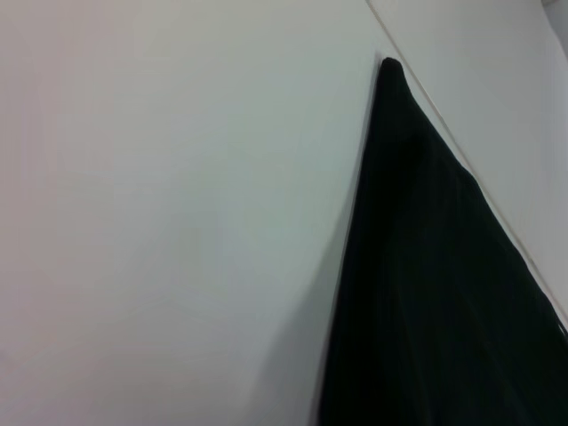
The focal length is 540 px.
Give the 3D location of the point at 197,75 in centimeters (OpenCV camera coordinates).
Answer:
(-2.9, -4.7, 18.6)

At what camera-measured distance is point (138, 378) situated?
0.458 ft

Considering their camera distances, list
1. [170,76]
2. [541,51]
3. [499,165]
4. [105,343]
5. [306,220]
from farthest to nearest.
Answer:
[541,51] → [499,165] → [306,220] → [170,76] → [105,343]

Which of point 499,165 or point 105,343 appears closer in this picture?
point 105,343

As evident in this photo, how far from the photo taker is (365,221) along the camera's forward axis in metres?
0.247

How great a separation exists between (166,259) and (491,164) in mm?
342

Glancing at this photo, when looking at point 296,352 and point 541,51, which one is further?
point 541,51

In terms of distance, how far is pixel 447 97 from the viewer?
0.387 metres

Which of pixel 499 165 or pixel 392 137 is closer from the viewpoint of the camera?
pixel 392 137

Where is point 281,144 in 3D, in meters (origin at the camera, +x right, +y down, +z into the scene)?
(-0.001, -0.027, 0.215)

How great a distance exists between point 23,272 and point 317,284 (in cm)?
11.5

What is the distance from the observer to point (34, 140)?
0.133 meters

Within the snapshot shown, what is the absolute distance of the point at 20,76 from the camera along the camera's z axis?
134mm

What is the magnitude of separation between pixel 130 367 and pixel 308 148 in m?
0.124

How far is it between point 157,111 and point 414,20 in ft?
0.847

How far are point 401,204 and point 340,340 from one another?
0.275 feet

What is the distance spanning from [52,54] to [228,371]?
102 mm

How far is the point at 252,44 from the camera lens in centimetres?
21.5

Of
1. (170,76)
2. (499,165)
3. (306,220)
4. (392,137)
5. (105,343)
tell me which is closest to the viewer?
(105,343)

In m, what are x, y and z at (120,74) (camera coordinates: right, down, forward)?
(-0.048, -0.041, 0.159)

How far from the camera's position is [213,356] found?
0.529 feet

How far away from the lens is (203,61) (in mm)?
190

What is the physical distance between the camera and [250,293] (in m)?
0.180
